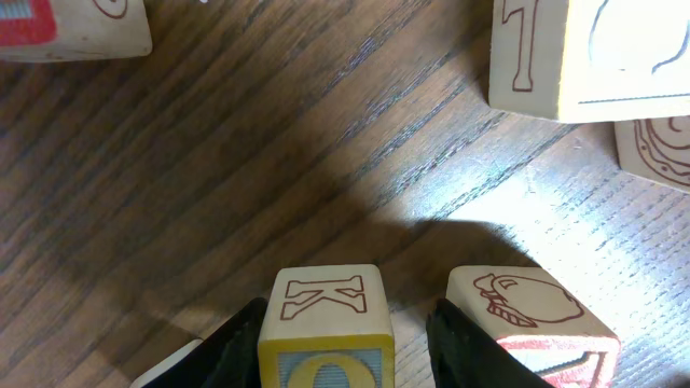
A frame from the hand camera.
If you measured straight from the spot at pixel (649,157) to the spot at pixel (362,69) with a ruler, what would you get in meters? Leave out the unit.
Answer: 0.072
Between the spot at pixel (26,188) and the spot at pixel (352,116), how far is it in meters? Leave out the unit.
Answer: 0.088
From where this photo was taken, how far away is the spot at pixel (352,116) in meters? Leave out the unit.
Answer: 0.089
